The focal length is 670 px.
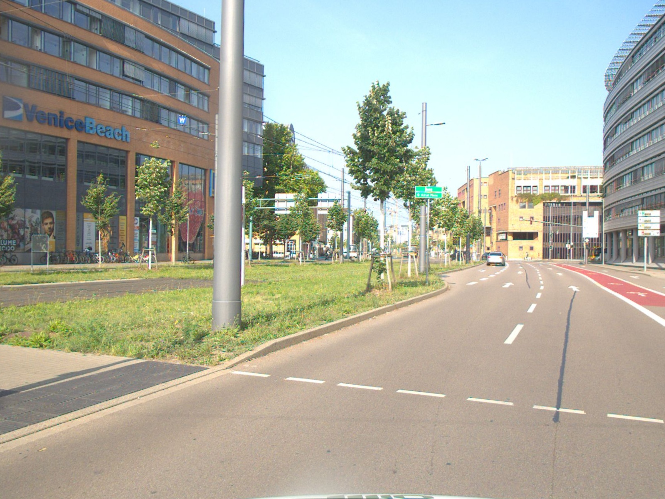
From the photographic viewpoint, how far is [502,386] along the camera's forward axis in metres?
7.62

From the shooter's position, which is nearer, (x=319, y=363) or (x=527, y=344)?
(x=319, y=363)

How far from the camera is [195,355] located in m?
8.68

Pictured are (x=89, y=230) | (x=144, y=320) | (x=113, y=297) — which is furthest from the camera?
(x=89, y=230)

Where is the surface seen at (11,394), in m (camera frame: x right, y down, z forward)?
(-3.07, 1.32, 6.49)

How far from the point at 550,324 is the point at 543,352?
4.04 m

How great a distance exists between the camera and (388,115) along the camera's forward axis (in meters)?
20.0

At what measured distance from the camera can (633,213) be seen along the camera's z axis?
76.0m

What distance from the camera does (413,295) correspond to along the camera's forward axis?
1876 centimetres

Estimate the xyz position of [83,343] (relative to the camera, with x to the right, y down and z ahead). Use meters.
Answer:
(-3.37, 1.21, 9.17)

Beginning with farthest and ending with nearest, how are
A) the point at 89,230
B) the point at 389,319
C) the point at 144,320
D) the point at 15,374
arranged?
the point at 89,230 → the point at 389,319 → the point at 144,320 → the point at 15,374

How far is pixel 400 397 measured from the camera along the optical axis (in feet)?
22.6

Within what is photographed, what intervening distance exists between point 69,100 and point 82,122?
2.10m

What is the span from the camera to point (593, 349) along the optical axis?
1049 centimetres

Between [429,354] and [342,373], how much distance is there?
6.56ft

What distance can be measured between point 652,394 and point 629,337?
17.1 ft

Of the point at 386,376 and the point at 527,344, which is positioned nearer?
the point at 386,376

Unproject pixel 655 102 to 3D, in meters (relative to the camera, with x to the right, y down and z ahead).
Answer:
(33.29, -14.45, 68.51)

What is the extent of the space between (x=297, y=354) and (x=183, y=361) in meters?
1.61

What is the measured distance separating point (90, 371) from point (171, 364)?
96cm

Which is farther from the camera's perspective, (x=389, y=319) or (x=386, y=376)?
(x=389, y=319)

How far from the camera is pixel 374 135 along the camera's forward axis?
19793 mm

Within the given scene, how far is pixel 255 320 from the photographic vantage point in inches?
483
